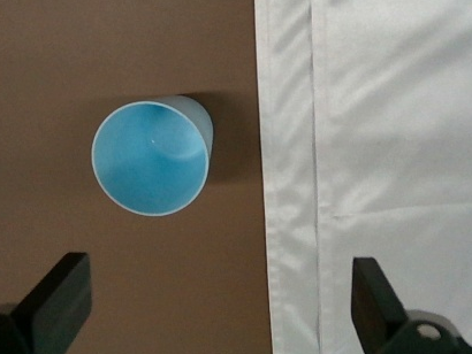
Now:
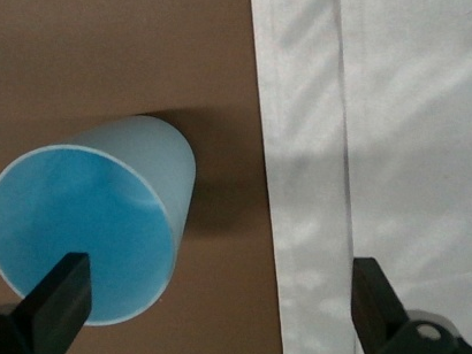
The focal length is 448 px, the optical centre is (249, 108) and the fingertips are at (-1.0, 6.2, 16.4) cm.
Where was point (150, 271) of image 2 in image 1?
[188, 187]
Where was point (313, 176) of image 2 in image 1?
[292, 139]
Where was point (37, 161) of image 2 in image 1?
[126, 112]
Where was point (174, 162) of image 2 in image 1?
[205, 123]
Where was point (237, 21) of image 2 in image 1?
[245, 34]
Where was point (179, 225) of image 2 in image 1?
[207, 165]
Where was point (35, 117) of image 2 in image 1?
[105, 95]
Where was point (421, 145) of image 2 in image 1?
[362, 121]
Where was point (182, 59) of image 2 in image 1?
[208, 58]
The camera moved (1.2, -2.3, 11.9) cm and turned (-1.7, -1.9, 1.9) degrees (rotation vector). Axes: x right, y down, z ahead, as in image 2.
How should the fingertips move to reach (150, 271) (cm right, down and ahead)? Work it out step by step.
In image 1: (188, 187)
Lens distortion: small
With the camera's turn undone = (188, 187) rotated by (1.7, 1.9, -1.9) degrees = (206, 175)
Shift in y = 175 − 271 = -96 px
Pixels from centre = 175 − 108 = 67 px
Depth = (focal length × move down − pixels from centre × move ahead) ÷ shift = (448 × (-2.3) − 67 × 11.9) ÷ (-96) = (-1030.4 − 797.3) ÷ (-96) = -1827.7 ÷ (-96) = 19.0 cm
Right of the camera = (x − centre x) × depth ÷ focal length = (150 − 249) × 19.0 ÷ 448 = -4.2 cm
Down from the camera = (y − centre y) × depth ÷ focal length = (271 − 108) × 19.0 ÷ 448 = 6.9 cm
From the fingertips = (right, down, depth) − fingertips = (-4.2, 6.9, 19.0) − (-1.0, 6.2, 16.4) = (-3.2, 0.7, 2.6) cm
Between the fingers? no
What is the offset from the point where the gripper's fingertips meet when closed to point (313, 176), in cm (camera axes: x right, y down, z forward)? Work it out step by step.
In image 1: (292, 139)
Lens distortion: small
With the camera's turn undone = (292, 139) rotated by (1.7, 1.9, -1.9) degrees = (308, 124)
Shift in y = 124 − 176 = -52 px
Pixels from centre = 124 − 108 = 16 px
Depth = (focal length × move down − pixels from centre × move ahead) ÷ shift = (448 × (-2.3) − 16 × 11.9) ÷ (-52) = (-1030.4 − 190.4) ÷ (-52) = -1220.8 ÷ (-52) = 23.5 cm
Right of the camera = (x − centre x) × depth ÷ focal length = (313 − 249) × 23.5 ÷ 448 = 3.4 cm
Down from the camera = (y − centre y) × depth ÷ focal length = (176 − 108) × 23.5 ÷ 448 = 3.6 cm
From the fingertips = (right, down, depth) − fingertips = (3.4, 3.6, 23.5) − (-1.0, 6.2, 16.4) = (4.4, -2.6, 7.1) cm
Between the fingers? no
